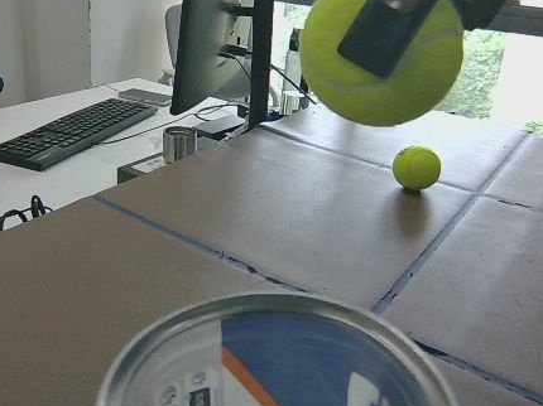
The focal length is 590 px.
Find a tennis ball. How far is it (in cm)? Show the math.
Location: (417, 165)
Endpoints: (393, 168), (440, 168)
Size in the image = 440 - 393 = 47 px
Real size ≈ 6.4 cm
Depth = focal length * real size / size in the image = 590 * 6.4 / 47 = 80.3 cm
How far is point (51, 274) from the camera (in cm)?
61.2
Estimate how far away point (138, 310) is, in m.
0.564
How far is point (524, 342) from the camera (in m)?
0.551
